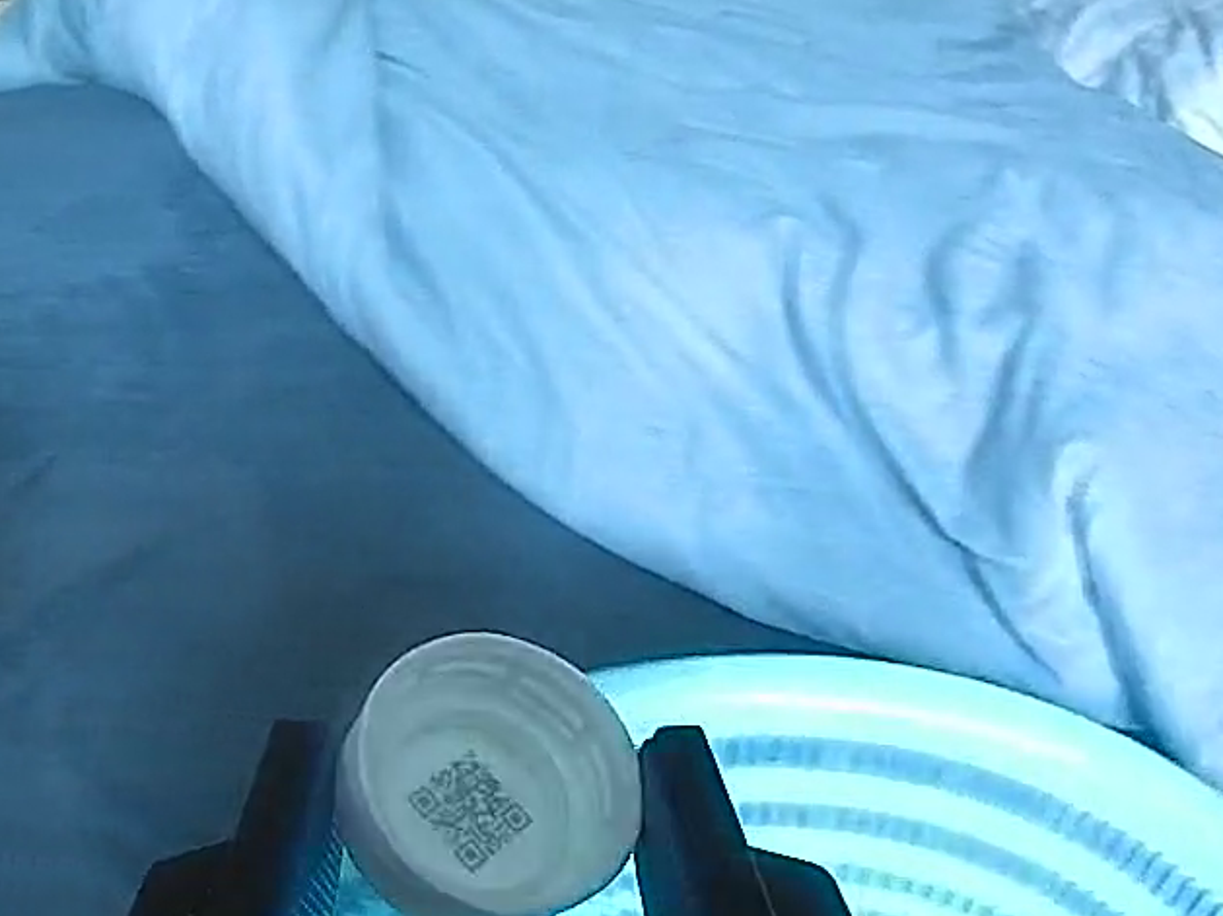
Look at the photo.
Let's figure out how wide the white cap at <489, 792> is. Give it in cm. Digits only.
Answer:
2.9
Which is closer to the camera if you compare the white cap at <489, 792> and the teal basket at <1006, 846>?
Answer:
white cap
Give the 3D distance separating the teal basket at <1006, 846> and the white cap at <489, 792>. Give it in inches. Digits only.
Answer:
12.0
